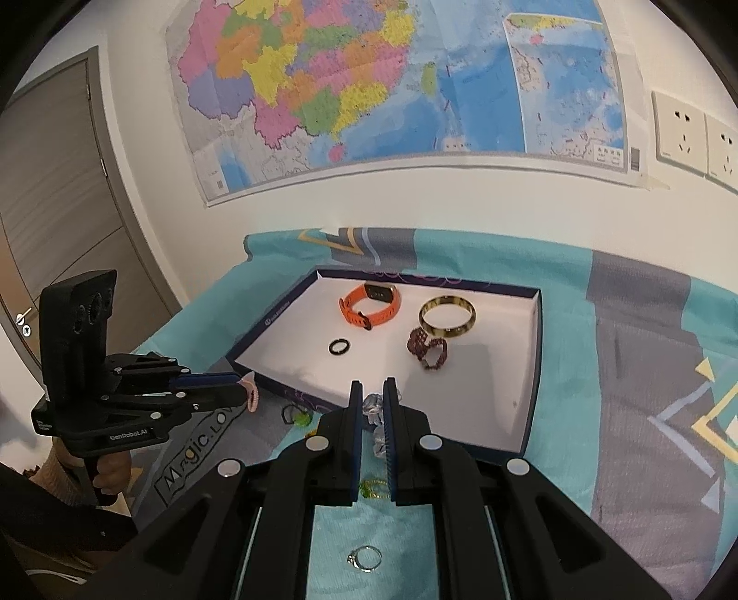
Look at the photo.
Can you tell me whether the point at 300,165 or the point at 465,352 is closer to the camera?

The point at 465,352

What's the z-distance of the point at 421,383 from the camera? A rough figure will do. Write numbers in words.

Twenty-four centimetres

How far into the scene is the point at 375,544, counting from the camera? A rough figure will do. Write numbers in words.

Fourteen centimetres

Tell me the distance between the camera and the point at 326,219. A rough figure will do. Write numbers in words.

Forty-nine centimetres

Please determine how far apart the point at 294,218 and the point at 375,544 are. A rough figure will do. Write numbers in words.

Fifty-five centimetres

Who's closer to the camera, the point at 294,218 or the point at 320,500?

The point at 320,500

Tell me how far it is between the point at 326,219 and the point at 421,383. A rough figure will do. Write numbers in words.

Thirty-seven centimetres

